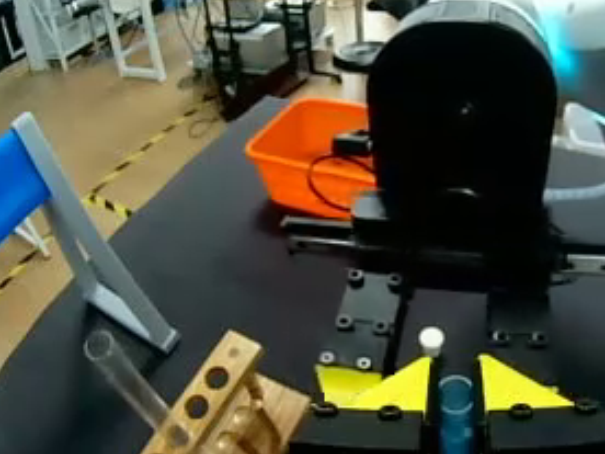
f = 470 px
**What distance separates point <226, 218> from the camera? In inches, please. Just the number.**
25.4

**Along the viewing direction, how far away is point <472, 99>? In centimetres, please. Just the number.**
14.5

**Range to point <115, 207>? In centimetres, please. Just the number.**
207.4

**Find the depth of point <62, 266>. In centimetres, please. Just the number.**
184.2

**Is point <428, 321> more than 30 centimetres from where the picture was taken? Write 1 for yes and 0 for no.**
1

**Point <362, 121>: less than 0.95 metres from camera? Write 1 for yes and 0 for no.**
1

